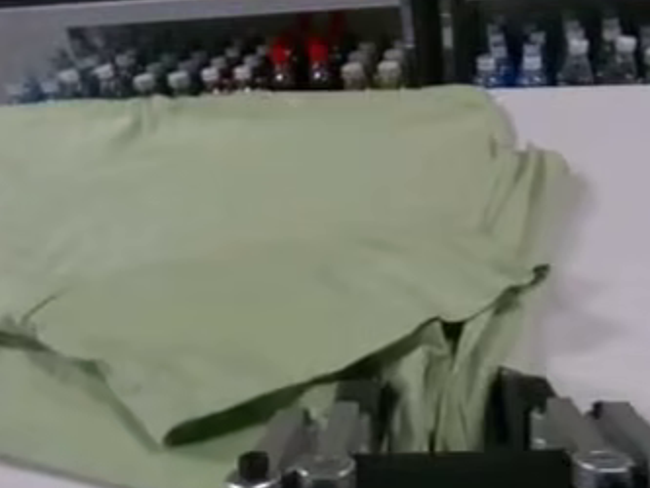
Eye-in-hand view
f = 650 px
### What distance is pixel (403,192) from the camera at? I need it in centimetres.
36.5

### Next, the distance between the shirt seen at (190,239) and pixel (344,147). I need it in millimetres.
112

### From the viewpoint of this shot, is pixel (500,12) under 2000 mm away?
yes

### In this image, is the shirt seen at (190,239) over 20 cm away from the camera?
yes

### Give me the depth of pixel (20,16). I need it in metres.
1.366

